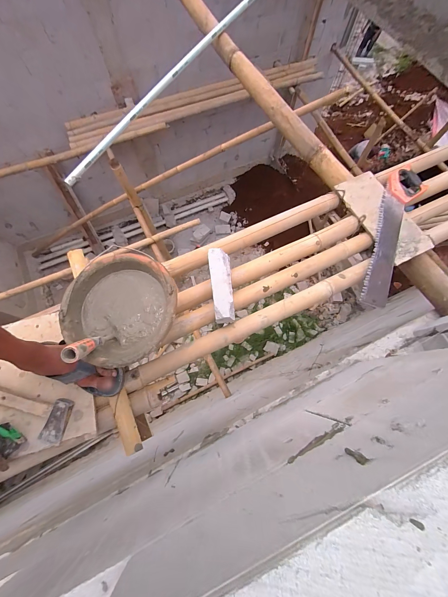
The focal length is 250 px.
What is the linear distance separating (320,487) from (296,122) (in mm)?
1228

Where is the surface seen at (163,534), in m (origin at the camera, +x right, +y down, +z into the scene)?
(-0.073, 0.288, 0.300)

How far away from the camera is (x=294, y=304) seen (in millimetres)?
692

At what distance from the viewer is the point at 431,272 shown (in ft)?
2.506

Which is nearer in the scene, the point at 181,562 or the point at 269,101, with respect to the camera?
the point at 181,562

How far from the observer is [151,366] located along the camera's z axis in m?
0.646

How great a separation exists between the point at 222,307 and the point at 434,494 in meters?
0.494

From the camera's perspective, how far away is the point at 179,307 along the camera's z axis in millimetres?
717

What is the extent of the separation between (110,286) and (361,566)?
1.978ft

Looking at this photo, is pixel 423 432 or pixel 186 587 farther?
pixel 423 432

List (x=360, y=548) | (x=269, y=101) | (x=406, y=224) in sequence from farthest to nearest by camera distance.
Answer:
(x=269, y=101), (x=406, y=224), (x=360, y=548)

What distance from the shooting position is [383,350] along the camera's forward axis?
0.761 meters

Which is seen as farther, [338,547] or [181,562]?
[181,562]

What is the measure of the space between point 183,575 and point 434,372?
0.412m

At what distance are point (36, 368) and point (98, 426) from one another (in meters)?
0.202

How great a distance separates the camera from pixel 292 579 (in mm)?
171

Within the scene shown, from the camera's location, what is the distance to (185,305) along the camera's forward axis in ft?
2.363

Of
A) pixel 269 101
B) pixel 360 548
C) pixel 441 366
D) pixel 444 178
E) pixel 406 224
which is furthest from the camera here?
pixel 269 101

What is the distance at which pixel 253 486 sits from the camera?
1.019ft

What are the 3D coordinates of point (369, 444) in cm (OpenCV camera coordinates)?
(15.9, 15.9, 26.8)

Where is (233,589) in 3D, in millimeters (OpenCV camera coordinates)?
(6, 204, 172)

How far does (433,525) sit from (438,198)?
100.5 centimetres

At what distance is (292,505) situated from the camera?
235 millimetres
